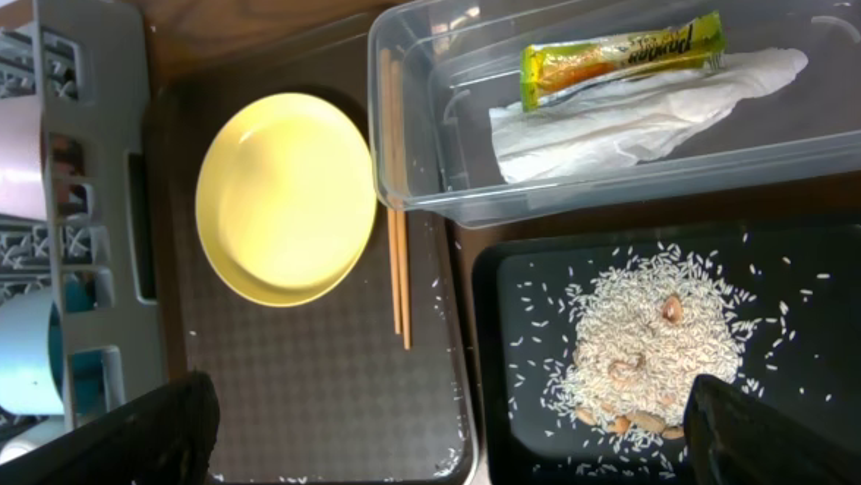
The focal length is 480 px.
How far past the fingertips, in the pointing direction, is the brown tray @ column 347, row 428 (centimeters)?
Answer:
~22.9 cm.
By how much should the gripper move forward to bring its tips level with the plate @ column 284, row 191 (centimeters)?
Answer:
~33.8 cm.
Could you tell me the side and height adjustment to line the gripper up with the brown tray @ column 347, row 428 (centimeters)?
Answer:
Left: 8.5 cm / down: 24.2 cm.
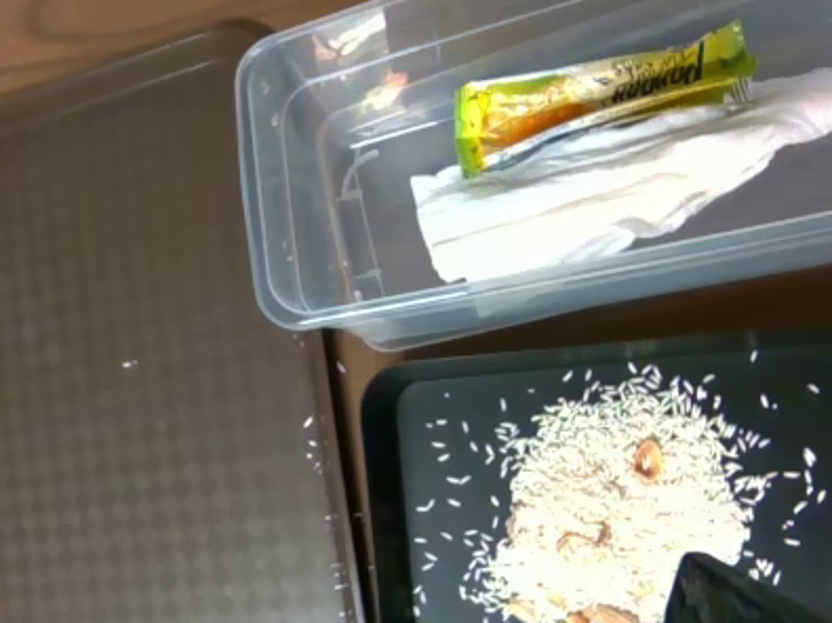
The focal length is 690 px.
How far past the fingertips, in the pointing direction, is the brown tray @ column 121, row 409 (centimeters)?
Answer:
~30.0 cm.
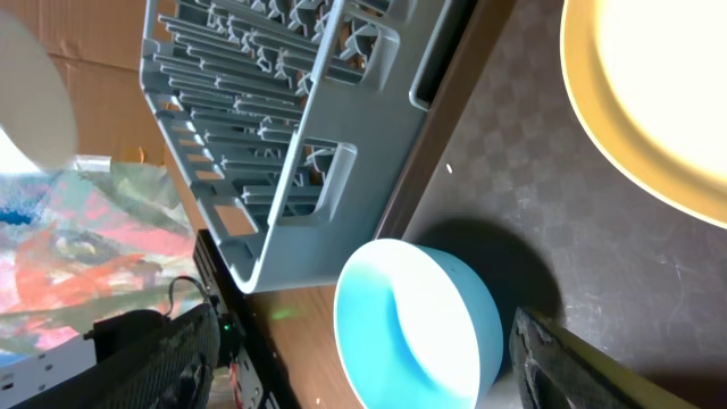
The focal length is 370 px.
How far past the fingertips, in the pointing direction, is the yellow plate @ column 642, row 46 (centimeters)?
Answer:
~10.9 cm.
